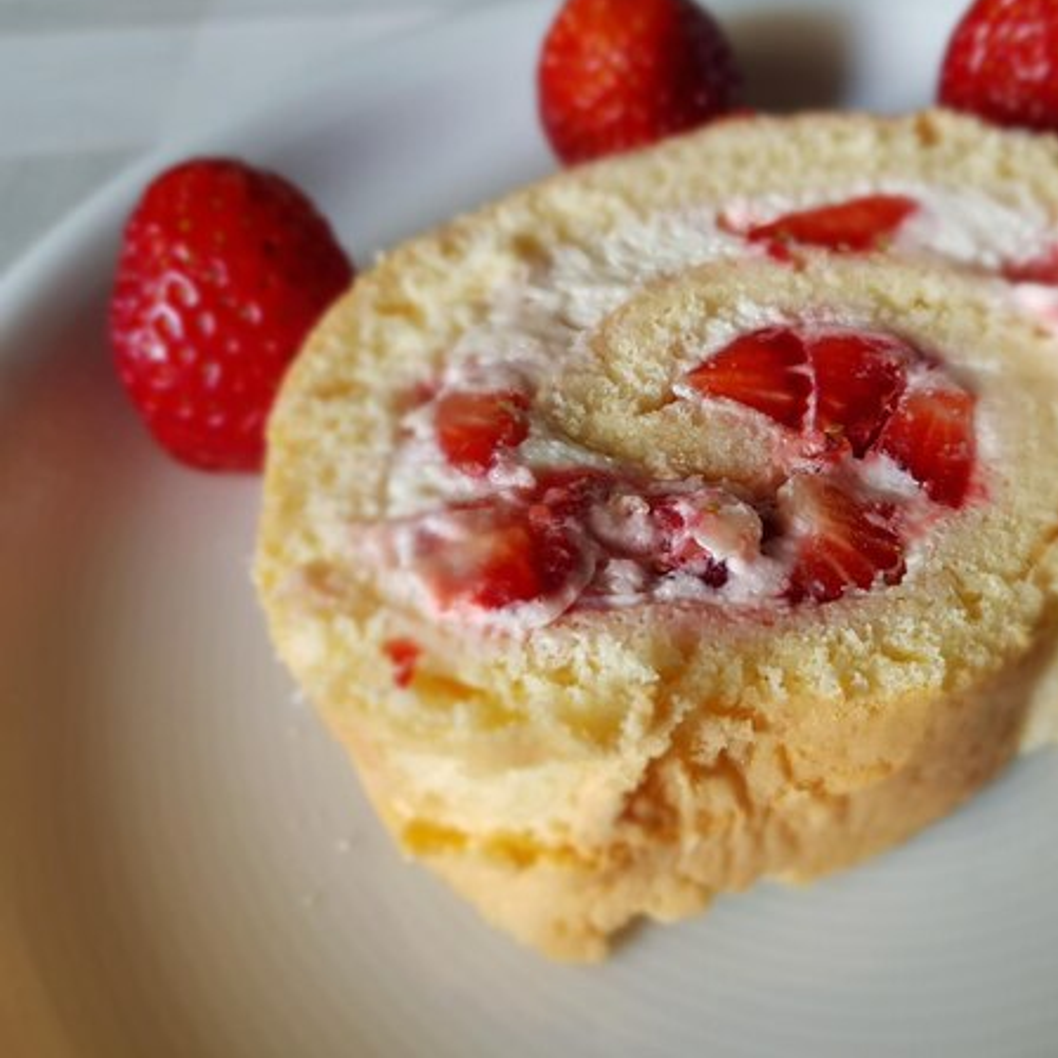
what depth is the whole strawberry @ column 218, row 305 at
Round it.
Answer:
25cm.
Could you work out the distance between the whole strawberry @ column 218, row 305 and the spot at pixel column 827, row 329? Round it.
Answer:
7cm.
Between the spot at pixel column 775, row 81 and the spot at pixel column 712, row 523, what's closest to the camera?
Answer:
The spot at pixel column 712, row 523.
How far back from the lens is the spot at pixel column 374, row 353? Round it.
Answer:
25cm.
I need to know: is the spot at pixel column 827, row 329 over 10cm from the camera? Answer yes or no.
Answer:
Yes.
